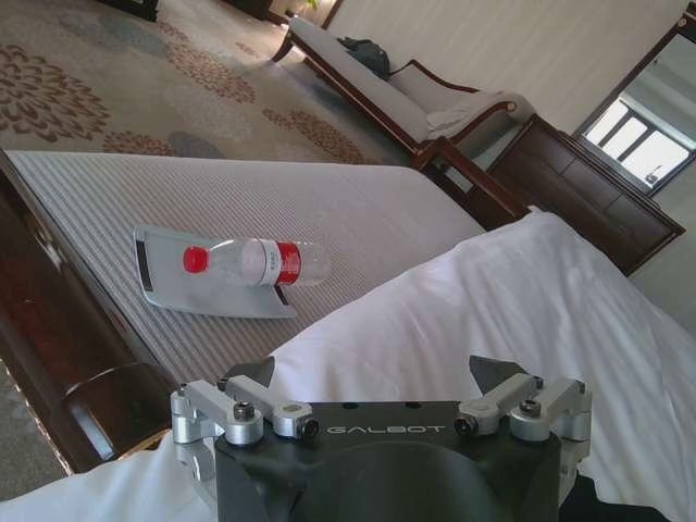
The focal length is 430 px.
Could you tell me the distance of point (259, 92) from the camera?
2671 millimetres

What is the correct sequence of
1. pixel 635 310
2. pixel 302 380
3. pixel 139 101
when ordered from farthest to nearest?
pixel 139 101 > pixel 635 310 > pixel 302 380

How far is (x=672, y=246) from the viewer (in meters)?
2.967

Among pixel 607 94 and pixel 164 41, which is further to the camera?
pixel 607 94

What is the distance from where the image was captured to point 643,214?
2647 millimetres

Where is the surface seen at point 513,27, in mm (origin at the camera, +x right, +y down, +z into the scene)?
(1236, -1805, 3212)

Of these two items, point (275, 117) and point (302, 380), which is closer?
point (302, 380)

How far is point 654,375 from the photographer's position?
2.428 feet

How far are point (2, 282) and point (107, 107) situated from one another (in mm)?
1612

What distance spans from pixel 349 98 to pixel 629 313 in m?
2.852

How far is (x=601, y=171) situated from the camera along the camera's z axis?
8.915 feet

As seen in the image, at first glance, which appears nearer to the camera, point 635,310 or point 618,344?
point 618,344

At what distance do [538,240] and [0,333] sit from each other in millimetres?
1098

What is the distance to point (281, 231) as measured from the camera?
2.467 ft

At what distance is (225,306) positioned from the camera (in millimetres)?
521

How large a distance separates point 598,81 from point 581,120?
10.80 inches

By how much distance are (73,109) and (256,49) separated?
2.300 m

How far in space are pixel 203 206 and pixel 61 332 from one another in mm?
439

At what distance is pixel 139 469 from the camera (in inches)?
7.59

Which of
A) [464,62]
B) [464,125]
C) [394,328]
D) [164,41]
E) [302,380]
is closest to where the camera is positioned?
[302,380]

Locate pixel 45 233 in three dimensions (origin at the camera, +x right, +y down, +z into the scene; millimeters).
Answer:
(-221, -24, 308)

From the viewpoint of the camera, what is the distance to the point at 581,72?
10.014 ft

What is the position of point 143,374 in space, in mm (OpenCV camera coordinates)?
(-128, 67, 264)
